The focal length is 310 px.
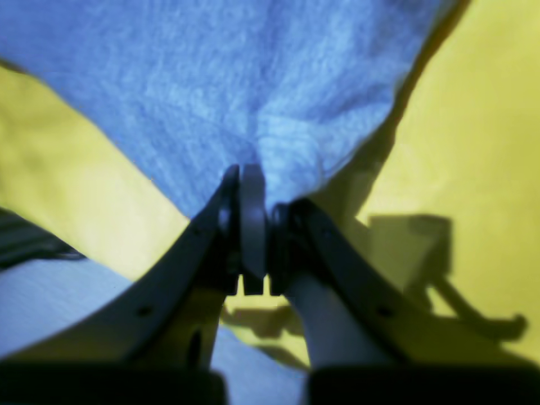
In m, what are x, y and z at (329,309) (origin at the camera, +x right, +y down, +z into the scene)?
(0.014, 0.025, 0.073)

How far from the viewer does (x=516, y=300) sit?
186mm

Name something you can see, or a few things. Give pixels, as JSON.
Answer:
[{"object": "bunched t-shirt", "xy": [215, 72]}]

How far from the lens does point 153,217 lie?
0.212 metres

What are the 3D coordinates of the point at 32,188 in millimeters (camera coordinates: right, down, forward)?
(-178, -10, 224)

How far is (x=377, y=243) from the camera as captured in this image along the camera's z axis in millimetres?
191

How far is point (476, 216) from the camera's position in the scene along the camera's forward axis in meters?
0.180

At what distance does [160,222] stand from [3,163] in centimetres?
13.2

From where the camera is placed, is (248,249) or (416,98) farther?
(416,98)

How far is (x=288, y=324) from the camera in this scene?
21.2 cm

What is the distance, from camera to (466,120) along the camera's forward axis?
0.558 ft

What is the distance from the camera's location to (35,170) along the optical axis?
0.221 metres

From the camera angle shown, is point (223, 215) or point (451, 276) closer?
point (223, 215)

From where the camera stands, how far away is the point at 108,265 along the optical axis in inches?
8.90

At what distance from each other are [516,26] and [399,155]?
0.082 metres

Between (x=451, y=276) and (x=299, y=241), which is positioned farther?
(x=451, y=276)

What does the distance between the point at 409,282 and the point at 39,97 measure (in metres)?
0.276
